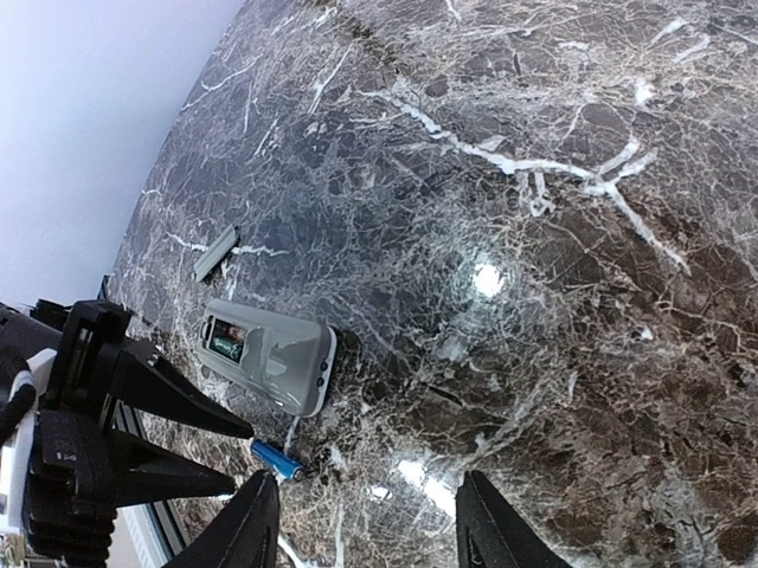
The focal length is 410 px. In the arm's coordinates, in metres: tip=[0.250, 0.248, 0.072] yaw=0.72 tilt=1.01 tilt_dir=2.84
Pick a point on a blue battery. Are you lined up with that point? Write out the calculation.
Blue battery: at (290, 470)
Spot straight below the gripper: (480, 467)
Gap right in the image ≈ -0.102 m
Gap up in the image ≈ -0.006 m
Image right, in the arm's axes = (cos(yaw), sin(yaw)) = (cos(0.72), sin(0.72)) = (0.752, 0.659)
Image up, in the arm's axes = (-sin(yaw), cos(yaw)) = (-0.659, 0.752)
Move = gap right × image right + gap up × image up = -0.102 × (0.752, 0.659) + (-0.006) × (-0.659, 0.752) = (-0.073, -0.072) m
Goal = tip + move = (0.250, 0.248) + (-0.073, -0.072) = (0.177, 0.176) m
Distance to move = √((-0.073)² + (-0.072)²) = 0.103 m
Lined up (within 0.02 m)? 0.103 ≥ 0.02, so no
